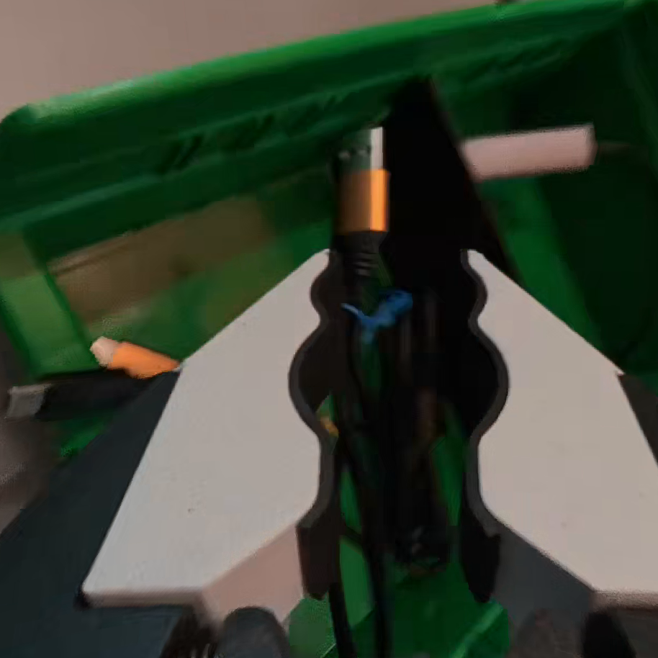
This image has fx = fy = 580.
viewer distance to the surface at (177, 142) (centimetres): 15.7
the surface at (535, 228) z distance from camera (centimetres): 33.2
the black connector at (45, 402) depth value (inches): 5.7
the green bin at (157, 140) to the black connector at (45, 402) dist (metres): 0.068
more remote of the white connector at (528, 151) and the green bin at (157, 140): white connector
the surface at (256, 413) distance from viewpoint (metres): 0.087
